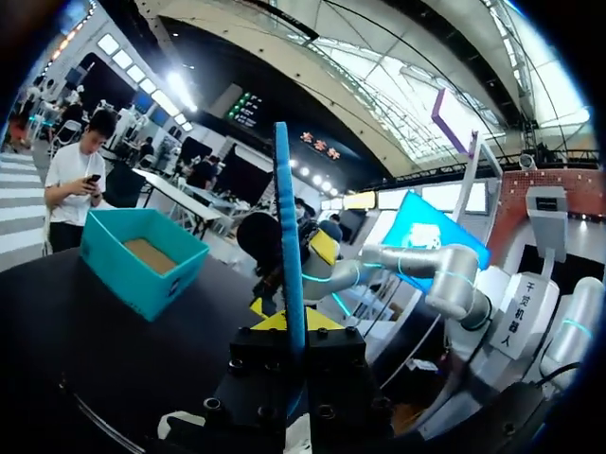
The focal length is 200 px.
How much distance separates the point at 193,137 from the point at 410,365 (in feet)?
25.225

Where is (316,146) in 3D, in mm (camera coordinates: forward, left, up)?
(6051, -509, 2770)

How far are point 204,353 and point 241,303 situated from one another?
359 millimetres

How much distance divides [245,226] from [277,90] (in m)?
6.568

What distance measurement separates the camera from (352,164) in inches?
246.54

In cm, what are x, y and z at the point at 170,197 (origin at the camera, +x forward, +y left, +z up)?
(185.1, 143.2, 38.2)

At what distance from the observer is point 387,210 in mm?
5060

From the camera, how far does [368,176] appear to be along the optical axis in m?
6.348

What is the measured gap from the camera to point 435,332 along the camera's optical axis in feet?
4.773

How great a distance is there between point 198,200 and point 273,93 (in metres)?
4.603

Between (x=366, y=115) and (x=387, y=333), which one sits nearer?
(x=387, y=333)

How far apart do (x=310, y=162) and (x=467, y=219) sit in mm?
4901

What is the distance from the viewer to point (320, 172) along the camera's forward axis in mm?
6218

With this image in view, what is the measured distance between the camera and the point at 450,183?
116.40 inches

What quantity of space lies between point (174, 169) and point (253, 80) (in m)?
3.729

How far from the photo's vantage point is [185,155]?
5.248 meters

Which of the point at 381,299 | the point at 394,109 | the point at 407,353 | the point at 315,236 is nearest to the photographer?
the point at 315,236

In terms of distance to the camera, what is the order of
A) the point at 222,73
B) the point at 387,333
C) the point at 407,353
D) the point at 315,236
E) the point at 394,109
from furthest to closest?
the point at 222,73, the point at 394,109, the point at 387,333, the point at 407,353, the point at 315,236

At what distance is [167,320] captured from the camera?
38.9cm

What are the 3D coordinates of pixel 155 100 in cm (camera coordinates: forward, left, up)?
(377.8, 430.8, 389.6)

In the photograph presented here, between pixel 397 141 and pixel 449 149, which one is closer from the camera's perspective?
pixel 449 149

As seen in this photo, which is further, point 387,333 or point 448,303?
point 387,333

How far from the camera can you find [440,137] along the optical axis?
3604 mm
